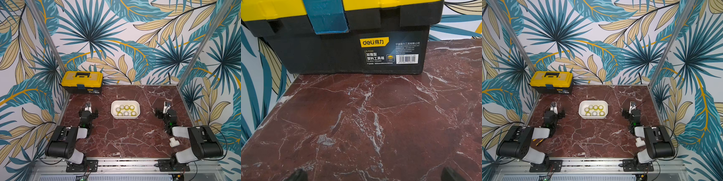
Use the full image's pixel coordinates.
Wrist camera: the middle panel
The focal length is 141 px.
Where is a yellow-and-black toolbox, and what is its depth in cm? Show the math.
Position in the image: (347, 34)
Edges: (243, 21), (439, 21)
Span in the image = 439 - 243 = 196 px
Physical span ~ 34.3 cm
Distance = focal length * physical span / span in the image = 141 * 34.3 / 196 = 24.7 cm
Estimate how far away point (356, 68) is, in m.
0.310
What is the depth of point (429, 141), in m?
0.199
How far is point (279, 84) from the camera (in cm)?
38.3
